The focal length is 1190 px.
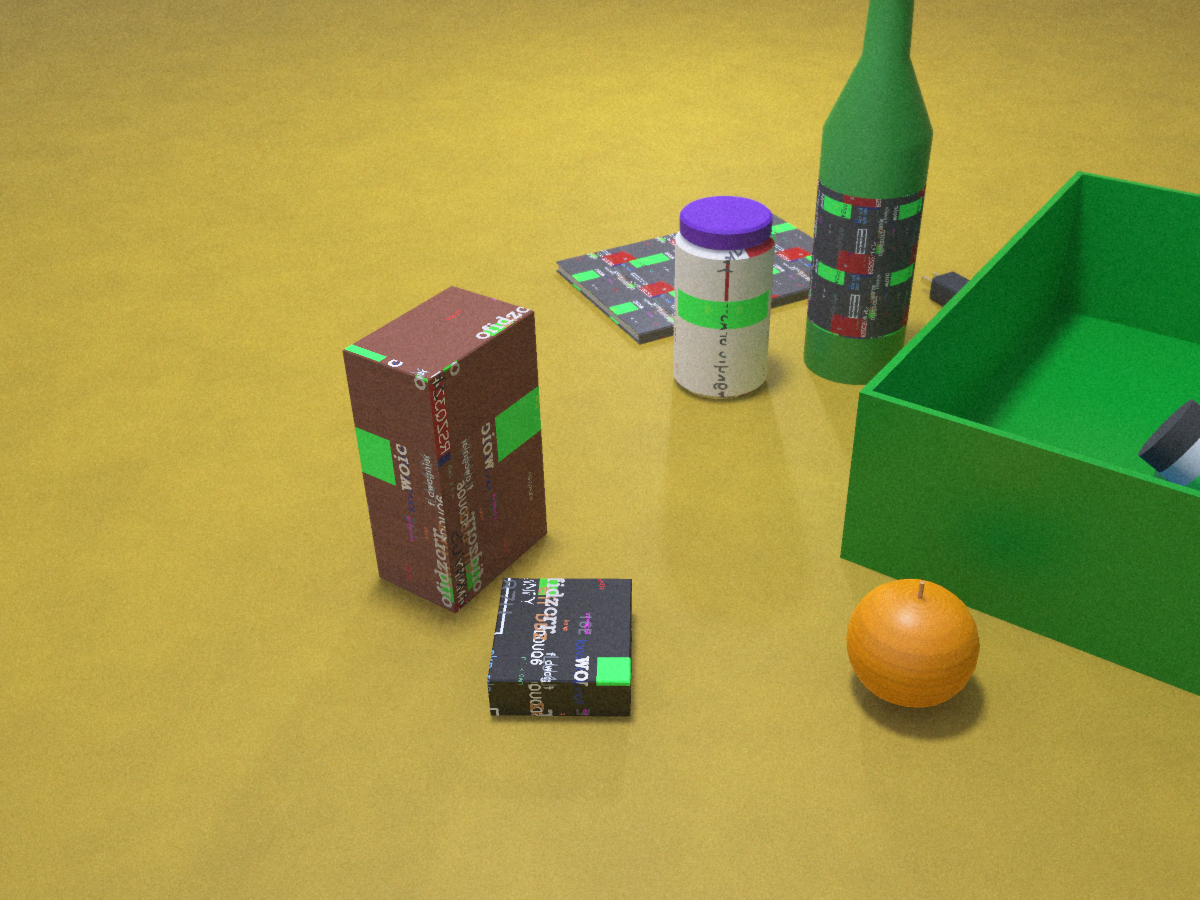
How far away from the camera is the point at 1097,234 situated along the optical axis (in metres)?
0.950

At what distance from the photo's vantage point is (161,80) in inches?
62.89

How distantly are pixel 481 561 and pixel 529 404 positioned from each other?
98 millimetres

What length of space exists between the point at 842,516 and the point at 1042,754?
8.36 inches

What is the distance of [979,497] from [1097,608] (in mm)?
86

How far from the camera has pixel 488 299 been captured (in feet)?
2.259

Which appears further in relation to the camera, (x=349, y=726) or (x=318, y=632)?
(x=318, y=632)

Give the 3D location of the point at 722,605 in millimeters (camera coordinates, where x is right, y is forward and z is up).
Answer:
(72, 706, -92)

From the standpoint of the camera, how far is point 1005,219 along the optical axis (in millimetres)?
1160

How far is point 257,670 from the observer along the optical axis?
670 mm

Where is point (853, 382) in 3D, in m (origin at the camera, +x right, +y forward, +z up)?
(0.193, 0.909, 0.051)

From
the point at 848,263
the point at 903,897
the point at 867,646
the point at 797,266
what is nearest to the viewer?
the point at 903,897

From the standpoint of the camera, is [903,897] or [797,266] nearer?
[903,897]

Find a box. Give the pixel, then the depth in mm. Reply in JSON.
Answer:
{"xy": [450, 443], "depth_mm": 648}

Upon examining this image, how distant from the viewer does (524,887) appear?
21.61 inches

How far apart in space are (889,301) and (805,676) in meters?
0.333

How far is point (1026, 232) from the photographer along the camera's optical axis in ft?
2.781

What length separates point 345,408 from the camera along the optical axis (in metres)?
0.898
